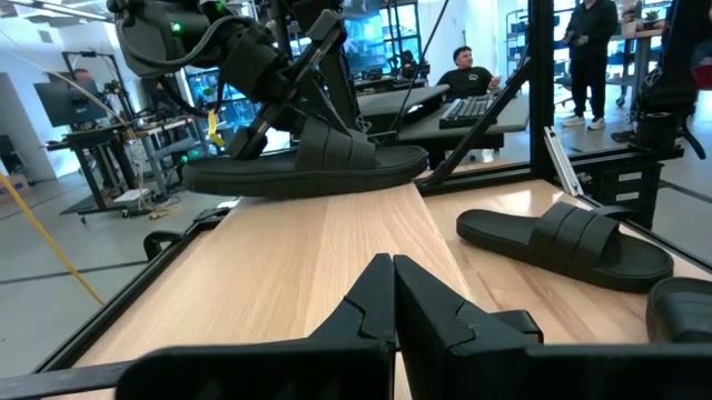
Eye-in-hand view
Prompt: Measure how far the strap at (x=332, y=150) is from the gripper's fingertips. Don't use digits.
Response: two hundred eighty-three millimetres

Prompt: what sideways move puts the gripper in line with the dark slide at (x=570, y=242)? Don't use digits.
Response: right by two hundred thirty-three millimetres

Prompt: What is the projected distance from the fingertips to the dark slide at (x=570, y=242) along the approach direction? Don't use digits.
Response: two hundred seventy-eight millimetres

